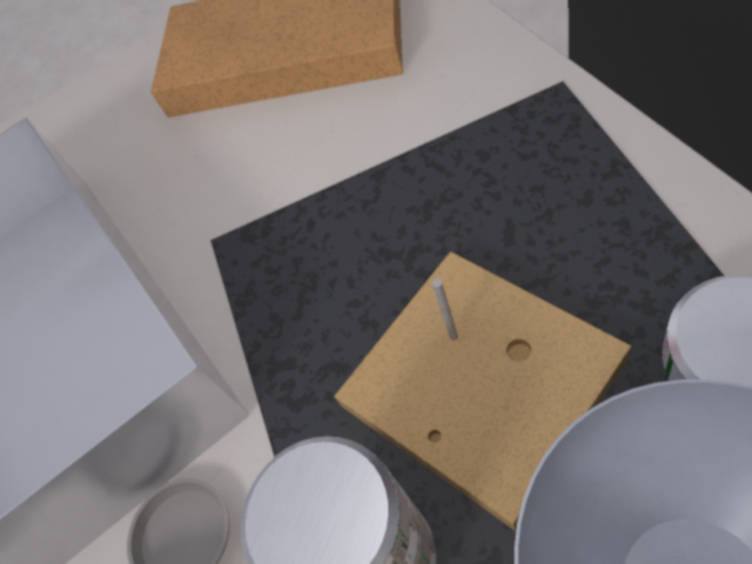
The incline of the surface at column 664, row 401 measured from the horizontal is 75 deg.
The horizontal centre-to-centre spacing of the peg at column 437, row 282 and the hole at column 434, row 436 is 7 cm.
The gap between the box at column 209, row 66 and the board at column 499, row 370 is 21 cm.
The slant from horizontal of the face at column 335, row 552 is 0 deg.
